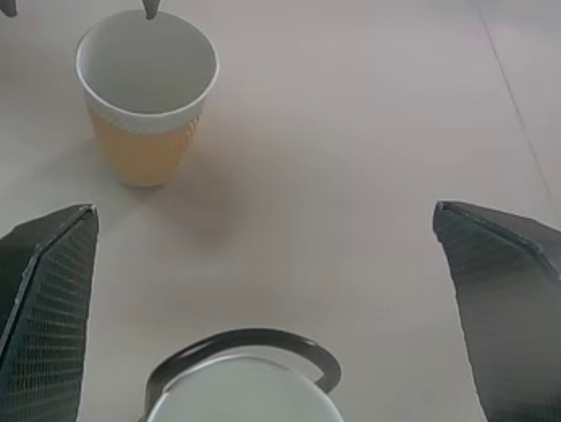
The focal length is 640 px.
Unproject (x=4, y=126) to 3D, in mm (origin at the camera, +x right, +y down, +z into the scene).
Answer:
(-172, -52, 377)

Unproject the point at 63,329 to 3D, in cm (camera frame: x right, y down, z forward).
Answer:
(-2.8, 1.6, 8.2)

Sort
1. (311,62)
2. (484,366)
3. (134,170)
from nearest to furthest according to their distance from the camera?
(484,366), (134,170), (311,62)

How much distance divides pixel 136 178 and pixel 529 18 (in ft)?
1.176

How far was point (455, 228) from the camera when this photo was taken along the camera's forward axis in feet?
0.332

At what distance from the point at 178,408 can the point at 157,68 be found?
0.185 metres

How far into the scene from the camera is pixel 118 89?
347 millimetres

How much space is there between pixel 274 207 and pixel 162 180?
0.070m

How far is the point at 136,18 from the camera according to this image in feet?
1.079

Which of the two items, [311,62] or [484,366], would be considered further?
[311,62]

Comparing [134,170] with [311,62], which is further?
[311,62]

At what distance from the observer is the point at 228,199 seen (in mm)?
387

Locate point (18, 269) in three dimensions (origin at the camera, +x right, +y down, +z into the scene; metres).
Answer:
(-0.031, 0.007, 0.073)

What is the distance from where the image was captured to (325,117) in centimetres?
43.4

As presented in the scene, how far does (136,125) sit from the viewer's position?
31.1cm

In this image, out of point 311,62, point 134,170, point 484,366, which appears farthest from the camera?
point 311,62

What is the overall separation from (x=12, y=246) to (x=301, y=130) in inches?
13.95

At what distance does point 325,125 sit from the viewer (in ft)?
1.413

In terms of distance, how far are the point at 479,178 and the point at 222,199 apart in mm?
174

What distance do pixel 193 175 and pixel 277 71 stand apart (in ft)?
0.349

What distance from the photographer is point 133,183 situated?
1.223 ft

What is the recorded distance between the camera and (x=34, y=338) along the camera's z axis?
70 mm
